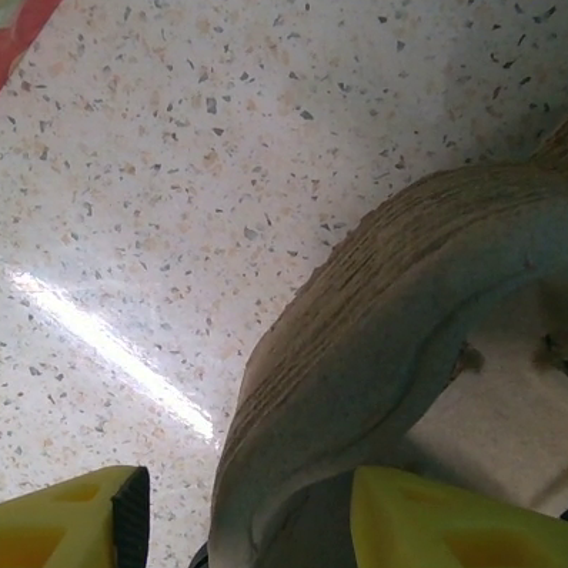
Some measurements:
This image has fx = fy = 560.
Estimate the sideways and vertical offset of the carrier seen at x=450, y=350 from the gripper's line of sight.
Jog 28 millimetres right and 29 millimetres up.
